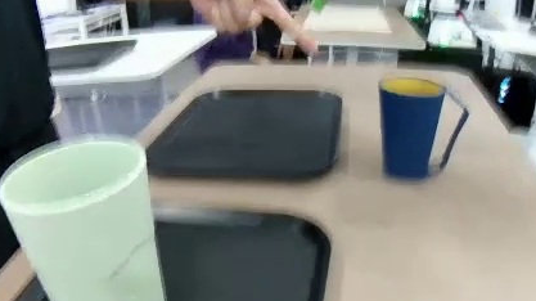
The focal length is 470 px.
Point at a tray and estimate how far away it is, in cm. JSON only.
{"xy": [232, 134], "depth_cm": 68.6}
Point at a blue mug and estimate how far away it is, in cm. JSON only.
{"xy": [409, 99], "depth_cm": 47.8}
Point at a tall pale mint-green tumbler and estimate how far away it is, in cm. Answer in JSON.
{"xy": [100, 211], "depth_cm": 22.5}
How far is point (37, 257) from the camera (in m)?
0.23
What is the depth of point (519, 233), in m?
0.45
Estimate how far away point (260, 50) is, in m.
2.51
